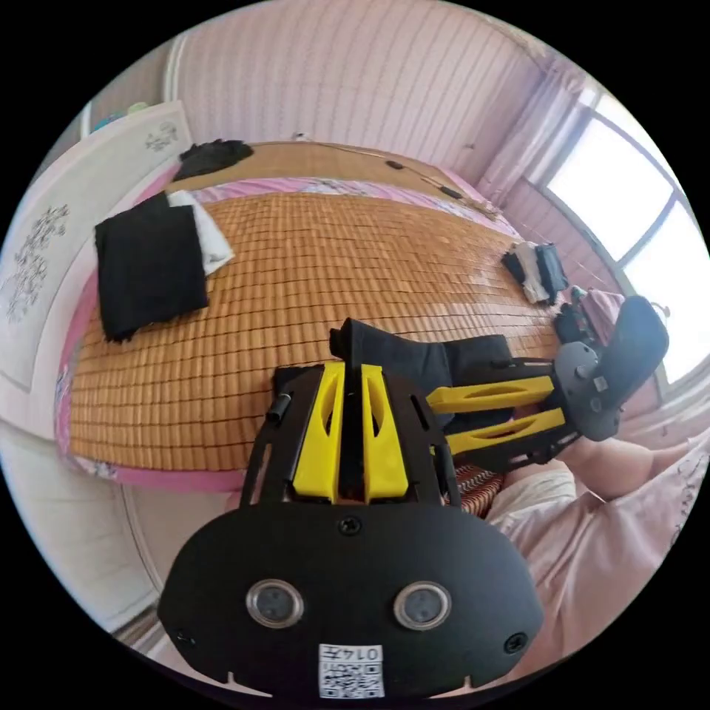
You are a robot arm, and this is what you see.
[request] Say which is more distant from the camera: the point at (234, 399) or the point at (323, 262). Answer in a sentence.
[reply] It's the point at (323, 262).
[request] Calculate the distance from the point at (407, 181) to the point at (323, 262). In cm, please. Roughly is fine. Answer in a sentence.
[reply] I get 104 cm.
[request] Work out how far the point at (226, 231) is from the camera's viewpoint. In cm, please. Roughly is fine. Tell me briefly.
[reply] Close to 50 cm.
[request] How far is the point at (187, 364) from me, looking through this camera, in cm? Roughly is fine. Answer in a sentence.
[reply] I'd say 34 cm.
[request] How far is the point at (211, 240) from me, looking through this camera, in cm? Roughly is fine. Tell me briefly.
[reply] About 36 cm.
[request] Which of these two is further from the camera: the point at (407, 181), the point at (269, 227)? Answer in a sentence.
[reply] The point at (407, 181) is further away.
